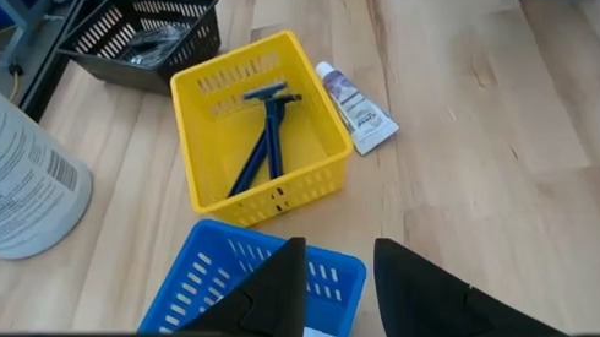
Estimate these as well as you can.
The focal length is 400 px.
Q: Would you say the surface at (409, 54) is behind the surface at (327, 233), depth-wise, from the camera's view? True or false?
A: true
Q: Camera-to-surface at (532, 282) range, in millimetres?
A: 239 millimetres
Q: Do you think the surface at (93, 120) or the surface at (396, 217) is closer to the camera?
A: the surface at (396, 217)
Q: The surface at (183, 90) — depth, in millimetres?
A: 347 millimetres
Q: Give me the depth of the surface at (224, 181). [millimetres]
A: 333 millimetres
